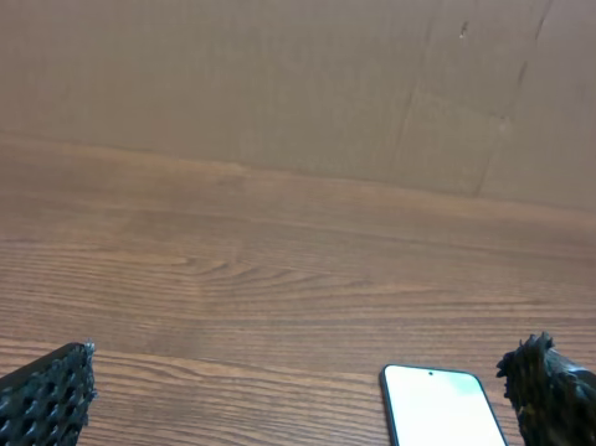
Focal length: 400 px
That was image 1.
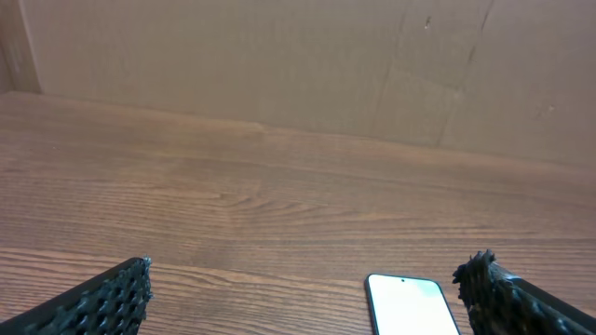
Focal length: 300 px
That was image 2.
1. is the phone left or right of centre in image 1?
right
